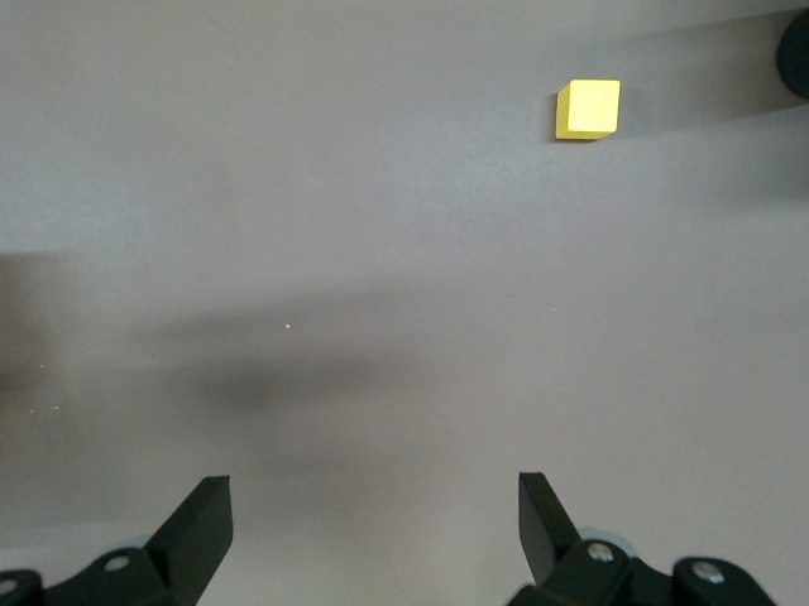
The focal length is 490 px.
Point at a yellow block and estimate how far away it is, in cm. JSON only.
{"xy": [585, 101], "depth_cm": 48.6}
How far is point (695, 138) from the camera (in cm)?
53.1
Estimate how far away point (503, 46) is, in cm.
52.2
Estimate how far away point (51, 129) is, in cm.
55.1
